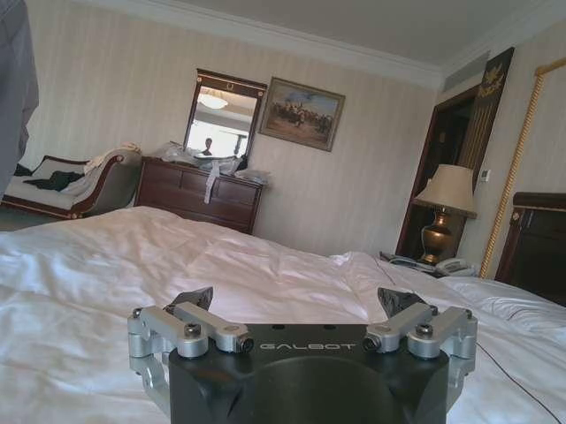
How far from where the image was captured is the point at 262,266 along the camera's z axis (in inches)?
49.96

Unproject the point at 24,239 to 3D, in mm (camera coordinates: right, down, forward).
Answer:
(-659, 66, 887)

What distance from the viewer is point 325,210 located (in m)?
3.858

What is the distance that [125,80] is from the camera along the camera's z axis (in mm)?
3721

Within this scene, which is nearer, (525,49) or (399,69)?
(525,49)

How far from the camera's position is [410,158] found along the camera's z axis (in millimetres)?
3800

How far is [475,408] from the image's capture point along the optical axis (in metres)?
0.522

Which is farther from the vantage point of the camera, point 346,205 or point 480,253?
point 346,205

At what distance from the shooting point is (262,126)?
375.3cm

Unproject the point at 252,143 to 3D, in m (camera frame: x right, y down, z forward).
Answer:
(-0.287, -0.776, 3.779)

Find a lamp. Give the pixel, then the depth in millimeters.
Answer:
(447,207), 2362 millimeters

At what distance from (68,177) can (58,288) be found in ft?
10.523

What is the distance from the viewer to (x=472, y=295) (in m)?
1.565

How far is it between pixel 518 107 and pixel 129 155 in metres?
3.082

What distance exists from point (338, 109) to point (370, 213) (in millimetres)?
1191

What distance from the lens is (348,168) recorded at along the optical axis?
12.511 ft

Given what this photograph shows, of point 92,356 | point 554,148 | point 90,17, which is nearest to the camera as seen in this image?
point 92,356

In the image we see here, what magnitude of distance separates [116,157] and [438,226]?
2.711 m
